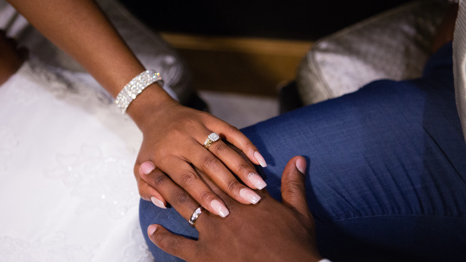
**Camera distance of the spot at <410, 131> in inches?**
16.5 inches

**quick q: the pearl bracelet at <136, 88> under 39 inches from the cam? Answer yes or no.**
yes

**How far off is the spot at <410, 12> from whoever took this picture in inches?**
25.2 inches

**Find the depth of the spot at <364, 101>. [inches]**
17.2 inches

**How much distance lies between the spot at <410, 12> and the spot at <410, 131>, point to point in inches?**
12.0 inches

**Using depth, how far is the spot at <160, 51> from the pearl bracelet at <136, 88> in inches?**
7.7 inches

